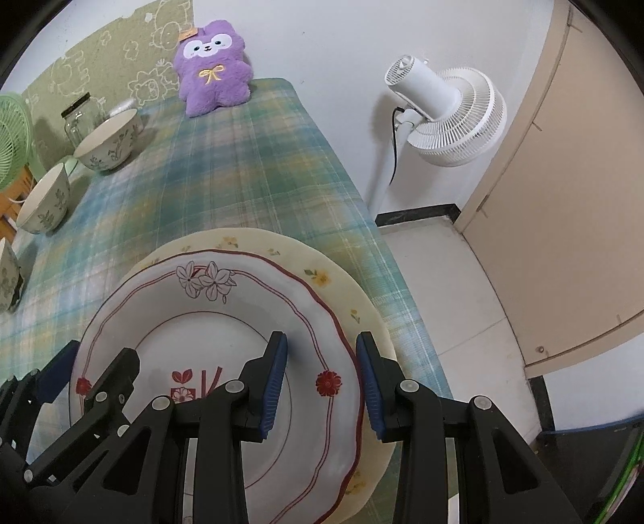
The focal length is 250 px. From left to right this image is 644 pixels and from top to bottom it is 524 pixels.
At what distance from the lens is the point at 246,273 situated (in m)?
0.136

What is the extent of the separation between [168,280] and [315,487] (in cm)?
14.3

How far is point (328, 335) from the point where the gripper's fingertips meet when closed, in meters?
0.016

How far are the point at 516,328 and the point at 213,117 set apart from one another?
1.338 metres

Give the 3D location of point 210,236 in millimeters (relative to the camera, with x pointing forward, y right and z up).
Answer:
(153, -73, 26)

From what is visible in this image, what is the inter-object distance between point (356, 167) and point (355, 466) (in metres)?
0.814

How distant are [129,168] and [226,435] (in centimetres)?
39.1

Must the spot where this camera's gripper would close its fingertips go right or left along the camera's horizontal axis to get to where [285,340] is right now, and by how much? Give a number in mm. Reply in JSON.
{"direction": "left", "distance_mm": 18}

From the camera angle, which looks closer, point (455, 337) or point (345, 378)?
point (345, 378)

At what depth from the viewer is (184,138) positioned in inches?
11.46

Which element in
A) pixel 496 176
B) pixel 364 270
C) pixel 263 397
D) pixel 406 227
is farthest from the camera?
pixel 406 227

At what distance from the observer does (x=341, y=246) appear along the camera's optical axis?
0.672 feet

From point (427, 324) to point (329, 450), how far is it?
0.943 meters

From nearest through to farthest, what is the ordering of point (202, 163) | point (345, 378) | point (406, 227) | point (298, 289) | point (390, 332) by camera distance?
point (345, 378)
point (298, 289)
point (390, 332)
point (202, 163)
point (406, 227)

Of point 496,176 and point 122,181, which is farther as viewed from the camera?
point 496,176

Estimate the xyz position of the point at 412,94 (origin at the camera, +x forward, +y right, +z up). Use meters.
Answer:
(0.379, 0.187, 0.368)

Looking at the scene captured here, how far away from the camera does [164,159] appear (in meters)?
0.268

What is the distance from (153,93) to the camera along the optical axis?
0.342 meters

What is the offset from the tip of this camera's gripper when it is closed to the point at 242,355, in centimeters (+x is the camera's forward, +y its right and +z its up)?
(0.4, -4.6, -0.9)

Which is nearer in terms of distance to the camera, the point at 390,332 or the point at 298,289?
the point at 298,289

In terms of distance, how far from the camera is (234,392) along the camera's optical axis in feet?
0.246

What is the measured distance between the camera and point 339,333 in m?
0.116

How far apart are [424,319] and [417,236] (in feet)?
1.341

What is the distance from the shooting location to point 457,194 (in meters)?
1.052

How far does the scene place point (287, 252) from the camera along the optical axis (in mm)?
149

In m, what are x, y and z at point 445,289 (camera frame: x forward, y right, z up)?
(0.999, 0.552, -0.059)

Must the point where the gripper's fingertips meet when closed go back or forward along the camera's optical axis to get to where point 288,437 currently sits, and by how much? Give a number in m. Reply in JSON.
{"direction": "back", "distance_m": 0.022}
